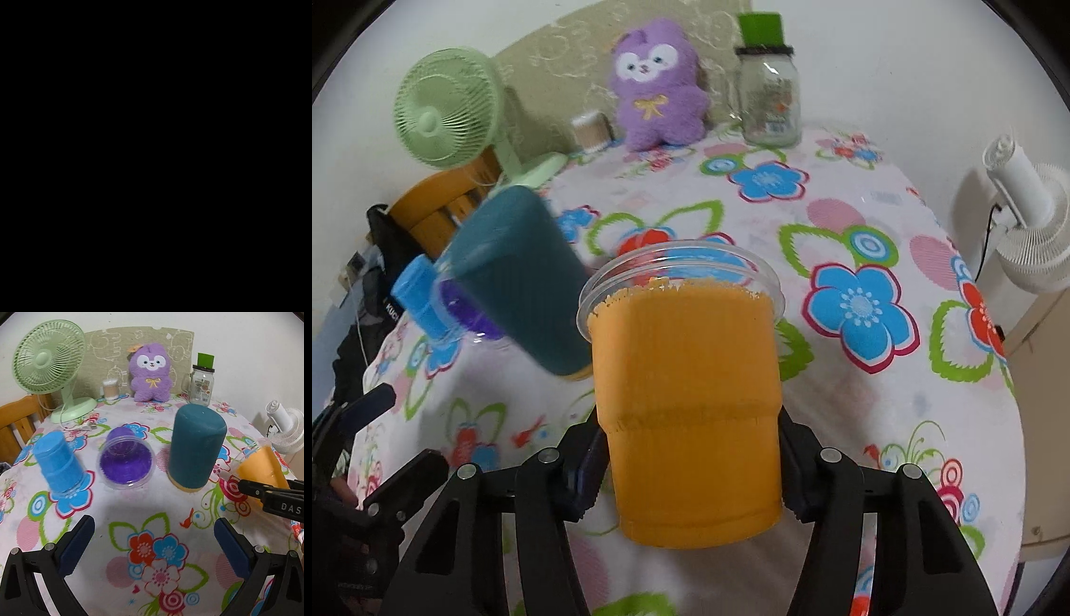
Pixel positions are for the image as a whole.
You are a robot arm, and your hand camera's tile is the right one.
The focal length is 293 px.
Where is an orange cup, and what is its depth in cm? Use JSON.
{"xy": [691, 403], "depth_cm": 7.2}
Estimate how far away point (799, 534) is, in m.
0.10
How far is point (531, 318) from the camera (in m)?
0.12
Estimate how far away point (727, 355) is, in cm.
7.7
